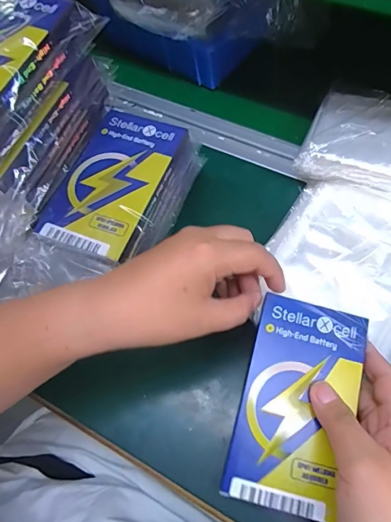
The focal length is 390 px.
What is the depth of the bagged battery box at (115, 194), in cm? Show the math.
Opposite edges: (151, 120), (90, 253)
True size: about 12.0 cm
Size in the image = sqrt((151 - 90)^2 + (253 - 120)^2) = 146 px
Distance = focal length * true size / size in the image = 390 * 12.0 / 146 = 32.1 cm
